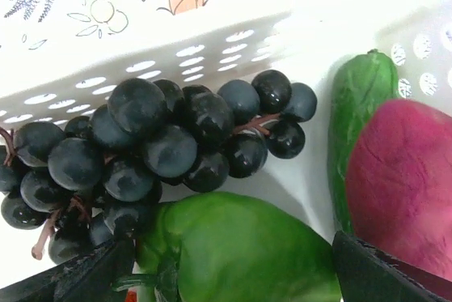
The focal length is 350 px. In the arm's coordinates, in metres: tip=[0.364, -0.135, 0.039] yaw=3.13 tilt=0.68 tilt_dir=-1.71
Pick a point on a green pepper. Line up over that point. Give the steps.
Green pepper: pixel (244, 283)
Spot straight below the gripper: (232, 241)
Gap right in the image: about 0.001 m
Gap up in the image: about -0.004 m
Image right, in the arm's axes = (cos(yaw), sin(yaw)) = (cos(3.13), sin(3.13)) = (-1.000, 0.012)
Image up, in the arm's axes = (-sin(yaw), cos(yaw)) = (-0.012, -1.000)
Move = gap right * image right + gap up * image up = 0.001 * (-1.000, 0.012) + (-0.004) * (-0.012, -1.000) = (-0.001, 0.004) m
Goal = tip + move = (0.364, -0.135) + (-0.001, 0.004) = (0.363, -0.131) m
Distance to move = sqrt((-0.001)^2 + 0.004^2) = 0.004 m
Lined up before the move (within 0.02 m)? 0.004 < 0.02, so yes
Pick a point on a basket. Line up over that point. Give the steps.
Basket: pixel (131, 65)
Spot straight below the gripper: (232, 241)
Gap right in the image: about -0.032 m
Gap up in the image: about 0.066 m
Image right, in the arm's axes = (cos(yaw), sin(yaw)) = (cos(3.13), sin(3.13)) = (-1.000, 0.012)
Image up, in the arm's axes = (-sin(yaw), cos(yaw)) = (-0.012, -1.000)
Move = gap right * image right + gap up * image up = -0.032 * (-1.000, 0.012) + 0.066 * (-0.012, -1.000) = (0.031, -0.066) m
Goal = tip + move = (0.364, -0.135) + (0.031, -0.066) = (0.395, -0.201) m
Distance to move = sqrt(0.031^2 + (-0.066)^2) = 0.073 m
Lined up before the move (within 0.02 m)? 0.073 >= 0.02, so no
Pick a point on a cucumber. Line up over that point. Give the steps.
Cucumber: pixel (357, 97)
Spot straight below the gripper: (232, 241)
Gap right in the image: about 0.056 m
Gap up in the image: about 0.060 m
Image right, in the arm's axes = (cos(yaw), sin(yaw)) = (cos(3.13), sin(3.13)) = (-1.000, 0.012)
Image up, in the arm's axes = (-sin(yaw), cos(yaw)) = (-0.012, -1.000)
Move = gap right * image right + gap up * image up = 0.056 * (-1.000, 0.012) + 0.060 * (-0.012, -1.000) = (-0.057, -0.059) m
Goal = tip + move = (0.364, -0.135) + (-0.057, -0.059) = (0.307, -0.194) m
Distance to move = sqrt((-0.057)^2 + (-0.059)^2) = 0.082 m
Lined up before the move (within 0.02 m)? 0.082 >= 0.02, so no
